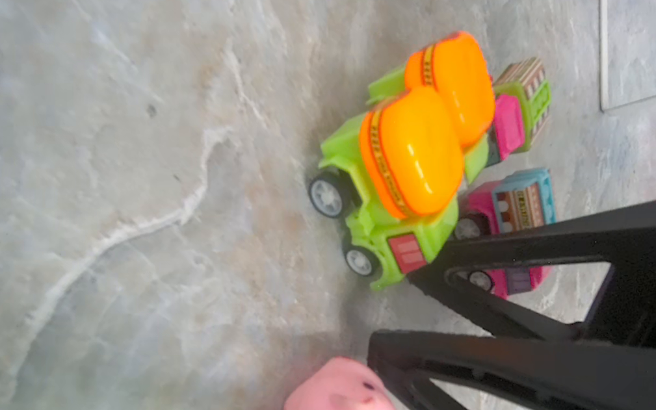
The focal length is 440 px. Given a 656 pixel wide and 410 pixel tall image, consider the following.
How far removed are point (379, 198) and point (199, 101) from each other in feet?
0.173

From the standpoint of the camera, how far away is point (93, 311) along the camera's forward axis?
0.087 metres

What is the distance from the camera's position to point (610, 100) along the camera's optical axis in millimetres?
378

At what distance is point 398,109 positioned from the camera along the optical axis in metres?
0.113

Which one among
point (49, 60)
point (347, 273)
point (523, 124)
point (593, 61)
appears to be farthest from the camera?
point (593, 61)

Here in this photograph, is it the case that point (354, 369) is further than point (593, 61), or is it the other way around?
point (593, 61)

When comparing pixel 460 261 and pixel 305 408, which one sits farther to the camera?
pixel 460 261

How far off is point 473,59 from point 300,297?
82 millimetres

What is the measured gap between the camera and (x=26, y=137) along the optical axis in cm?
8.5

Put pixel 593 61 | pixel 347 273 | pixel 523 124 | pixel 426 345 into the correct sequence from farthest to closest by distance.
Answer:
pixel 593 61 → pixel 523 124 → pixel 347 273 → pixel 426 345

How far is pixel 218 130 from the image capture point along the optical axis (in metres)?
0.114

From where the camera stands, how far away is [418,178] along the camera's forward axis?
113mm

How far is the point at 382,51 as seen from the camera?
0.549 feet

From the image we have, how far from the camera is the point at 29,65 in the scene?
0.286 feet

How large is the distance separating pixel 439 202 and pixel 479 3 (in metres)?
0.145

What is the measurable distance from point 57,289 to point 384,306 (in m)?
0.101

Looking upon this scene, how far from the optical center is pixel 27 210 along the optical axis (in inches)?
3.24

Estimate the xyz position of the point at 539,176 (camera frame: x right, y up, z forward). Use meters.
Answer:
(0.080, 0.009, 0.171)

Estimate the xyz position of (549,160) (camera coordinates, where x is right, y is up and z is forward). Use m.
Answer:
(0.132, 0.022, 0.272)

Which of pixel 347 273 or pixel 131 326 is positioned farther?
pixel 347 273

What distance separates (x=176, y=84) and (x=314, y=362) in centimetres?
7.9

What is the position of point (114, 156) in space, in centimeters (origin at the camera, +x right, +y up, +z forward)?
(-4.6, 0.9, 9.5)

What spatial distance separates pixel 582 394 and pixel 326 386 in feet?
0.188
